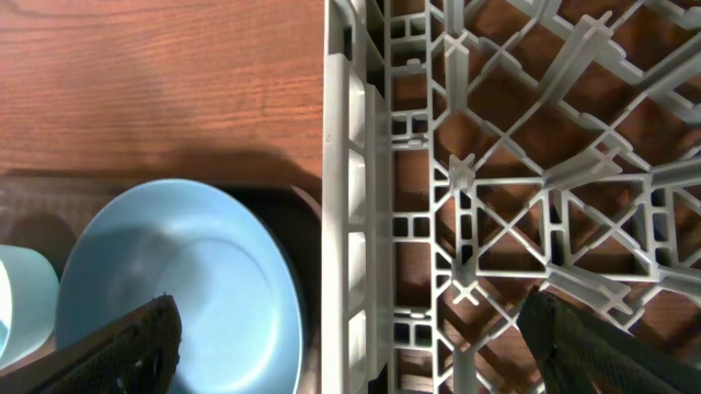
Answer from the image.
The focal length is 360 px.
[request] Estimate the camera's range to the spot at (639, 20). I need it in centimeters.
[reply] 20.3 centimeters
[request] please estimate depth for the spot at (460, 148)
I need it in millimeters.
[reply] 229 millimeters
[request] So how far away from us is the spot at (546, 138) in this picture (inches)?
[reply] 8.5 inches
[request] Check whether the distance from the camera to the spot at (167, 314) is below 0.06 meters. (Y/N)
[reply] N
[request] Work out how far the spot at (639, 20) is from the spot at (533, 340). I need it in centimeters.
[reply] 21.4 centimeters
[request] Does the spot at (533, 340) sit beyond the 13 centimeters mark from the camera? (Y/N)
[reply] N
